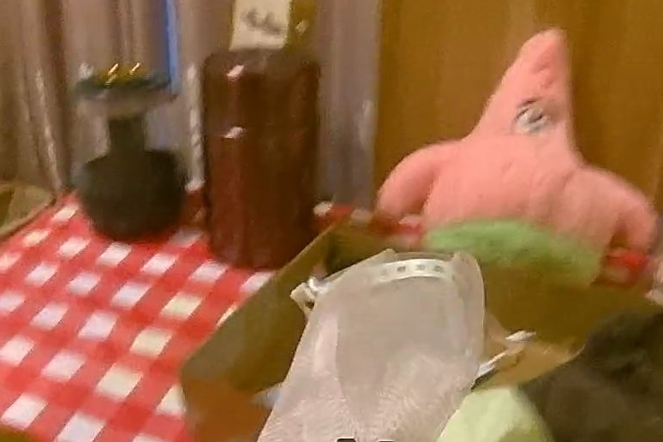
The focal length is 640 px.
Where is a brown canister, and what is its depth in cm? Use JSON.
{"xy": [258, 95], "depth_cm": 52.6}
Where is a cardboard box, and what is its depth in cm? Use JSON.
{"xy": [247, 358], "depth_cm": 44.3}
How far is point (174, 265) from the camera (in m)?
0.61
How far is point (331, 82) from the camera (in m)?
1.46
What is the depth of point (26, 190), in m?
1.98
